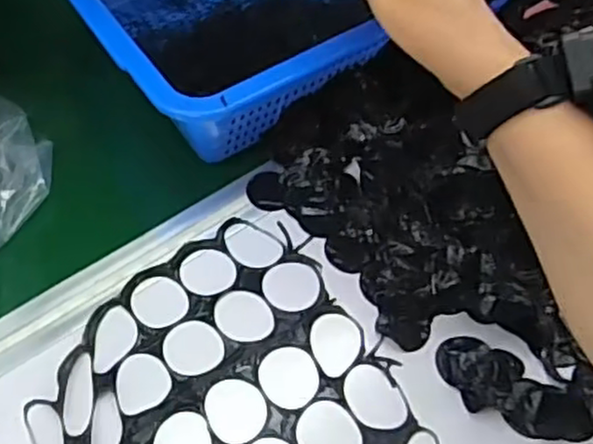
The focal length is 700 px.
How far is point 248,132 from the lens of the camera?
53.7 cm

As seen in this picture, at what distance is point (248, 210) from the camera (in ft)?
1.75

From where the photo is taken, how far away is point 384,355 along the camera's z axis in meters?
0.48

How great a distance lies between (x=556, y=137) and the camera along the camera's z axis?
1.207 feet

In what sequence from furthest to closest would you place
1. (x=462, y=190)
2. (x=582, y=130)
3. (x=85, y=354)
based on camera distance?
1. (x=462, y=190)
2. (x=85, y=354)
3. (x=582, y=130)

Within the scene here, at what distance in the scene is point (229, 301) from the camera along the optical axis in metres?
0.49

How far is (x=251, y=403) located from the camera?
458 millimetres

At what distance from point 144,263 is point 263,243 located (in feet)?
0.29

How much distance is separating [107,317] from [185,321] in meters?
0.05

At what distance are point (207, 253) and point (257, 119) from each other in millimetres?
107

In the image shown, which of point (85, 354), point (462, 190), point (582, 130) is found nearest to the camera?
point (582, 130)

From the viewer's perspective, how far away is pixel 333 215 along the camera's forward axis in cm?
53.3

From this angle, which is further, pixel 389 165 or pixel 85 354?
pixel 389 165

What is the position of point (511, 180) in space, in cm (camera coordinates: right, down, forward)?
(11.1, -2.3, 39.7)

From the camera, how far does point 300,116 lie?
554mm

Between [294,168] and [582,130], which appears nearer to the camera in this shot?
[582,130]

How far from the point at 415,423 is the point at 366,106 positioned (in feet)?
0.78

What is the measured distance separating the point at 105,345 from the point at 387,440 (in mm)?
189

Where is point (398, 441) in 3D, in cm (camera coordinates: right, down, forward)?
(5.9, 13.3, 45.7)

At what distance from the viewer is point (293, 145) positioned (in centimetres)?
55.6

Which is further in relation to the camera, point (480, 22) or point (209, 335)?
point (209, 335)

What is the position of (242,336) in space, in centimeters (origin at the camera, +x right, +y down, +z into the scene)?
(-3.9, 7.7, 48.1)

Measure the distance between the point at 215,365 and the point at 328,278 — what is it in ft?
0.34
